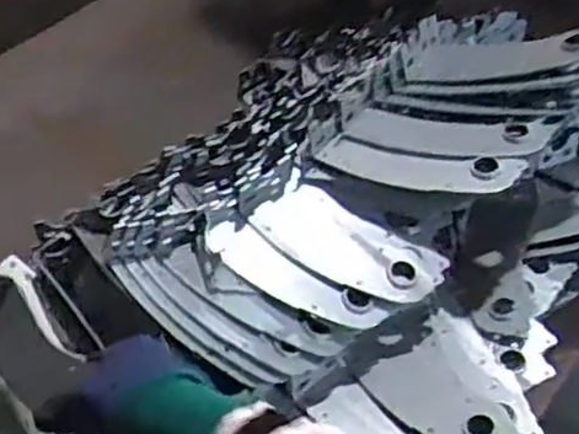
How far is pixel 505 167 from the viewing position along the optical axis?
0.748m

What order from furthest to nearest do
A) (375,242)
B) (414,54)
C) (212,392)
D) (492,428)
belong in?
1. (414,54)
2. (375,242)
3. (492,428)
4. (212,392)

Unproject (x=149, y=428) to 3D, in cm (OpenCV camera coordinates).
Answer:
(-9.2, 13.9, 53.9)

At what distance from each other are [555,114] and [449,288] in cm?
18.4

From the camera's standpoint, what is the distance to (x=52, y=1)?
165.2 cm

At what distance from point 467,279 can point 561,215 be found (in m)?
0.116

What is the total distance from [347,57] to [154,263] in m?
0.429

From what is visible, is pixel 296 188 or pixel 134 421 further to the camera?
pixel 296 188

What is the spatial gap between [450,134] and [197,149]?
0.768 feet

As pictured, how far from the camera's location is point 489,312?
30.77 inches

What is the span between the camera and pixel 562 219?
0.833 metres

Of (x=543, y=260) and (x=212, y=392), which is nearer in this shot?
(x=212, y=392)

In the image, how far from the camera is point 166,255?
0.718 meters

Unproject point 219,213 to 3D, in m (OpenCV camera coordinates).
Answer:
(-0.064, -0.003, 0.764)

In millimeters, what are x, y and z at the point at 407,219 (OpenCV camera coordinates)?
(108, 3, 788)

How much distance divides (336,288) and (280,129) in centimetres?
17.0

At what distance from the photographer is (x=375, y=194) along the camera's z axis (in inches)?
30.83

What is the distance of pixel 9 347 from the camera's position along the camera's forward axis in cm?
65.7

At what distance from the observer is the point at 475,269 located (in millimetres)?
812

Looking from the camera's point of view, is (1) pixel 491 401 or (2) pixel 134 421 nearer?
(2) pixel 134 421

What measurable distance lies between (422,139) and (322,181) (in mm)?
97

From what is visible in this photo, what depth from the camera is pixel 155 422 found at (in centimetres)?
53.8

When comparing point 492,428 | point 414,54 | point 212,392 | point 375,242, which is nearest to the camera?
point 212,392
